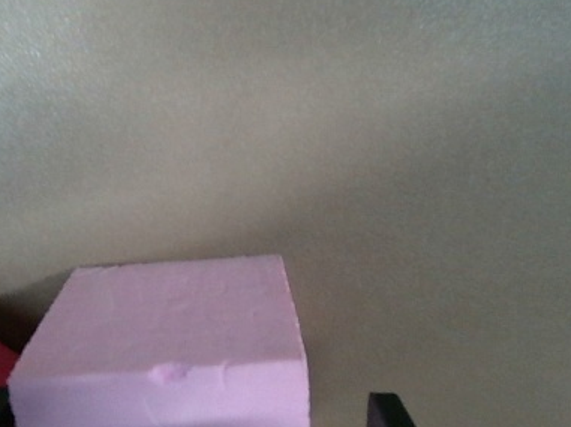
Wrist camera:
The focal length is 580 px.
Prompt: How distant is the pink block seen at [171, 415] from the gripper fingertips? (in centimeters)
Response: About 4.5 centimeters

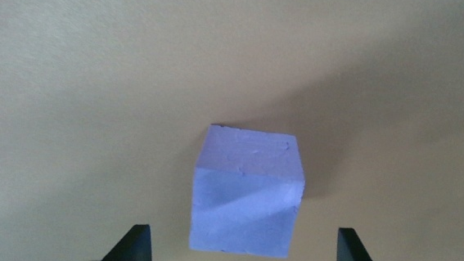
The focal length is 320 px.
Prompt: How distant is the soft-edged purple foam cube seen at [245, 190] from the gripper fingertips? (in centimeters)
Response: About 2.8 centimeters

